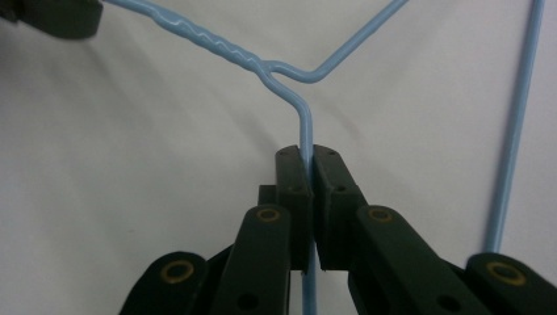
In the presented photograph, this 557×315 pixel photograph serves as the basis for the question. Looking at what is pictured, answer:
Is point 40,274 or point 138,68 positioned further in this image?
point 138,68

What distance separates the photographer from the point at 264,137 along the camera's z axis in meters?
0.136

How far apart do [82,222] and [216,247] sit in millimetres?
62

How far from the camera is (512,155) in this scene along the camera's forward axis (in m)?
0.132

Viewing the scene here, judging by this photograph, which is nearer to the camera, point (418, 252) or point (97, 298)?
point (418, 252)

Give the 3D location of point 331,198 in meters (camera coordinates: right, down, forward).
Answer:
(0.014, 0.011, 0.075)

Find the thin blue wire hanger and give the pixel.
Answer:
(305, 124)

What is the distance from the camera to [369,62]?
14.5 cm

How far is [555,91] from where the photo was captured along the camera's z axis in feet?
0.460

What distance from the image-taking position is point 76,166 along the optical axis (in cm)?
13.4

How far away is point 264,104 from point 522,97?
0.416 ft

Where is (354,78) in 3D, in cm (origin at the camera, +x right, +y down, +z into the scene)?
(3.8, -4.0, 14.3)

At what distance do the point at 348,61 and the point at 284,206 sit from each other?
10.0 centimetres

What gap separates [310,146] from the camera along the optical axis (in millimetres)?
103

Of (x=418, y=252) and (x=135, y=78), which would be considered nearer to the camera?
(x=418, y=252)

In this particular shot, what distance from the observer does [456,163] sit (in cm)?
13.2

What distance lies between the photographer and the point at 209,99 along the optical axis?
0.141 m

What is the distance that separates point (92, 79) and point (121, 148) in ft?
0.138
